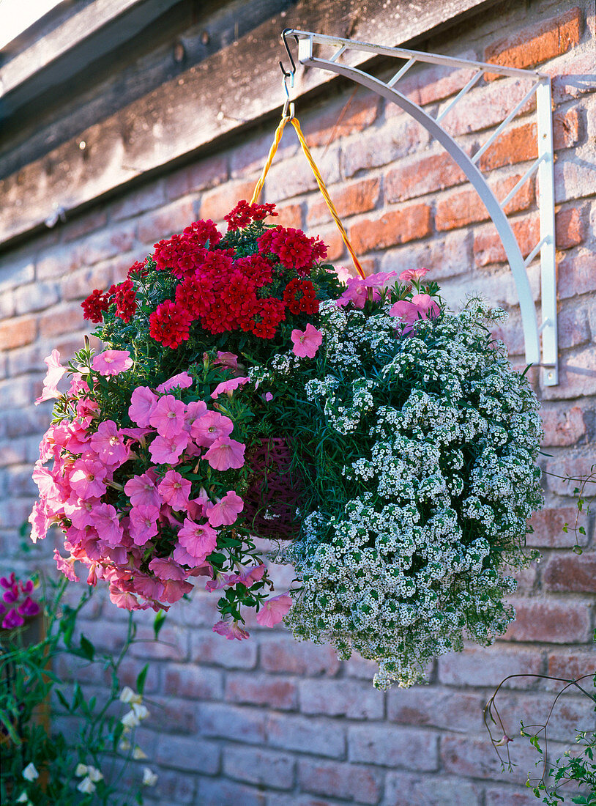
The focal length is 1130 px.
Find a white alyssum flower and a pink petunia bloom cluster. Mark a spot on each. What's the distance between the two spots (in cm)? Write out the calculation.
White alyssum flower: at (412, 486), depth: about 151.8 cm
Pink petunia bloom cluster: at (140, 489), depth: about 153.1 cm
Gap across the image: about 36.6 cm
Depth gap = 153.1 - 151.8 = 1.3 cm
Distance = sqrt(gap across the image^2 + depth gap^2) = sqrt(36.6^2 + 1.3^2) = 36.6 cm
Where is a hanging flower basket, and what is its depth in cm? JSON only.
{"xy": [292, 448], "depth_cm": 160.1}
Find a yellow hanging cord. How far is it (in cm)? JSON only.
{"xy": [316, 177], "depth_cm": 175.1}
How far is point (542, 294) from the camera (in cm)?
201.6
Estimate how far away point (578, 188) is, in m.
1.99
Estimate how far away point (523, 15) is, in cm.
207.6
